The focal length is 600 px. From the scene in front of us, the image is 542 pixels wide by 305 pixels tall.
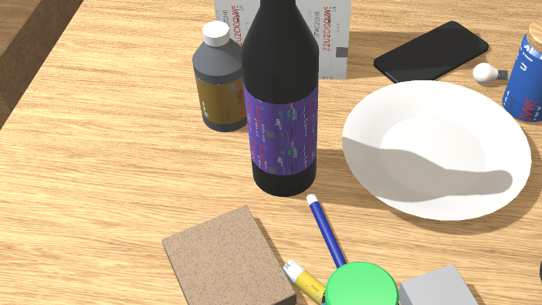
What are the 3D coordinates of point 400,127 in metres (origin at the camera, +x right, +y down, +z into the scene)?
(0.164, -0.032, 0.754)

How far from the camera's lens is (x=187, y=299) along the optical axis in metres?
0.591

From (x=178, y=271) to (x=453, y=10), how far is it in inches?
23.19

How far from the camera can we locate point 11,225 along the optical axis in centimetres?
68.6

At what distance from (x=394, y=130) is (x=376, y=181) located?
0.094 meters

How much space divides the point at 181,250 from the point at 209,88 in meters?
0.197

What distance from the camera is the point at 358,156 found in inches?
27.93

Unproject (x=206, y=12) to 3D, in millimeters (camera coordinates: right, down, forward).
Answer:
(-100, -216, 933)

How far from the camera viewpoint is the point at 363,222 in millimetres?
667

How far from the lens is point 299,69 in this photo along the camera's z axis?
0.555 m

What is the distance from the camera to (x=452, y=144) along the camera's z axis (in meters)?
0.731

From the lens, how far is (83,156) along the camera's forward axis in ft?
2.458

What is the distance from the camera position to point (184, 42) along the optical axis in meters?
0.887

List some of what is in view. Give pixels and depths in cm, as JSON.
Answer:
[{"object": "bulb", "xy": [488, 73], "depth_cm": 78.4}, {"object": "phone", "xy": [431, 54], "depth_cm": 83.6}, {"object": "bottle", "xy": [281, 83], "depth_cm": 56.1}]
